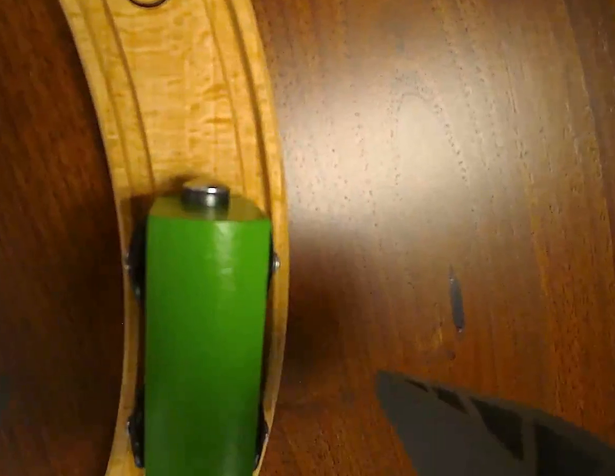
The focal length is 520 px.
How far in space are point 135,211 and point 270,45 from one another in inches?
2.05

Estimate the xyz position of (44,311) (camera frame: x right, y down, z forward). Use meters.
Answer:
(-0.069, 0.020, 0.125)

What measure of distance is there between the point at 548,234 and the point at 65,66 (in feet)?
0.446

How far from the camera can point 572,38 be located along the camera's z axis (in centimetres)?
14.0

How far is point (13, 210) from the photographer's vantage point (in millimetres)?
118

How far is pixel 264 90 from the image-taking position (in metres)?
0.114

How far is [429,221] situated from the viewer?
142 mm

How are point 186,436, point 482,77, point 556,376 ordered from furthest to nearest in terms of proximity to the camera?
point 556,376, point 482,77, point 186,436

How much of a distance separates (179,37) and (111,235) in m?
0.051

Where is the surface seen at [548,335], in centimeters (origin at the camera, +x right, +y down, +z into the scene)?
(7.1, 2.8, 15.7)

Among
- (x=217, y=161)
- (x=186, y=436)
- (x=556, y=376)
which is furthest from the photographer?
(x=556, y=376)

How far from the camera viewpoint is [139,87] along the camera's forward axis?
109mm

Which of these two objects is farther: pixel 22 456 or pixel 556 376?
pixel 556 376

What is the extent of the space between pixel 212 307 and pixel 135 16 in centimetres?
6.8

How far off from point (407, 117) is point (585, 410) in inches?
4.33

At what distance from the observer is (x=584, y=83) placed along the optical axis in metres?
0.144

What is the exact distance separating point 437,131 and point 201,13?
0.066 m

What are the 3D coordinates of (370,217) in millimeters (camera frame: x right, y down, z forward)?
(17, -5, 138)

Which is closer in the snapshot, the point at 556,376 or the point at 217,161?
the point at 217,161

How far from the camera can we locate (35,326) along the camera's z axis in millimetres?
125

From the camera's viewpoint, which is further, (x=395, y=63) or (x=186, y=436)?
(x=395, y=63)

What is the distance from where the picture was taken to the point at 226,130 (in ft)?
0.377

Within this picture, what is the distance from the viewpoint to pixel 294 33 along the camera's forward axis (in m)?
0.125
